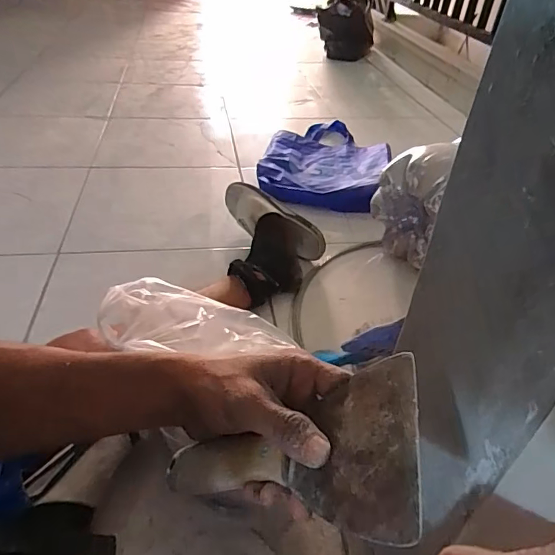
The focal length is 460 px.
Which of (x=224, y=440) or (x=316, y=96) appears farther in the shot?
(x=316, y=96)

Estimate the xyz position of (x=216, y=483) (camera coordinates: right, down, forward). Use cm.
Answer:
(-3.7, 12.3, 28.3)

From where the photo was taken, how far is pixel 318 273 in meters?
0.949

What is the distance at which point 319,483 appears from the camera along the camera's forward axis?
24.4 centimetres

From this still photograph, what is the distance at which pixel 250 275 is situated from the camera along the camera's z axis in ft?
2.677

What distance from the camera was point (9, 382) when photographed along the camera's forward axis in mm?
324

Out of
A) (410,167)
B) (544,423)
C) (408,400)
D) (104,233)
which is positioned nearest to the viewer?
(544,423)

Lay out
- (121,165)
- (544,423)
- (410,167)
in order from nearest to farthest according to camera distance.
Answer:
(544,423) < (410,167) < (121,165)

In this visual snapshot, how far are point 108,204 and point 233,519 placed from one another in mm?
786

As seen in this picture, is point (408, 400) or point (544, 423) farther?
point (408, 400)

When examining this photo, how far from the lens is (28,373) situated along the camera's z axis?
32.3cm

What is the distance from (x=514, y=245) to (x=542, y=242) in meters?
0.020

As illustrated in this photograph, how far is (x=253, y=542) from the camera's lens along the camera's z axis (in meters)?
0.534

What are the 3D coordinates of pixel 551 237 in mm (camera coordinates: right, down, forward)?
(120, -18, 200)

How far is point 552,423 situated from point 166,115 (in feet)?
5.421

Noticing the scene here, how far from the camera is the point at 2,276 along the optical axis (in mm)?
860

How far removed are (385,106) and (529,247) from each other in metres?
1.800

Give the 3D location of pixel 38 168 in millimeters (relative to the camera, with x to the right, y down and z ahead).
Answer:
(-629, -289, 1190)

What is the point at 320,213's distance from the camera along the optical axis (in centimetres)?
116.3

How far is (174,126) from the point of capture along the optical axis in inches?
62.34

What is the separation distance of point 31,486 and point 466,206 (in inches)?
19.51

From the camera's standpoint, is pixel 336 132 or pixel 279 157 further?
pixel 336 132

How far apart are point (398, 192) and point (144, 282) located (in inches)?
21.04
